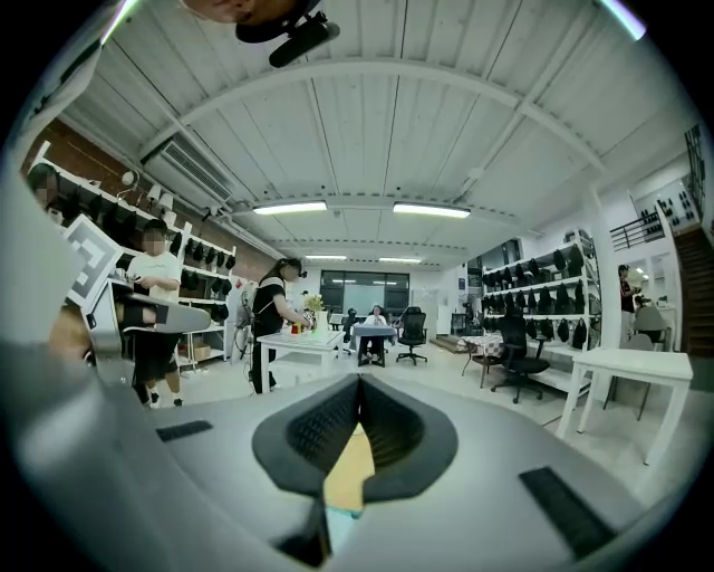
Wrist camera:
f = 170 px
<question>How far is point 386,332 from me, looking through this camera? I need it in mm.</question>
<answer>Roughly 2860 mm</answer>
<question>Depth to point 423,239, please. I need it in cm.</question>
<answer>Roughly 406.6 cm</answer>
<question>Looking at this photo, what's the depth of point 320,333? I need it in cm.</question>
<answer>Roughly 126.8 cm</answer>
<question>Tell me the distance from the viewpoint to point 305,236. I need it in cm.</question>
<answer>Roughly 428.2 cm</answer>
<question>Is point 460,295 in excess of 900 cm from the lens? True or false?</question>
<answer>False</answer>
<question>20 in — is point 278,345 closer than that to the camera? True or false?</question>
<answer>False</answer>
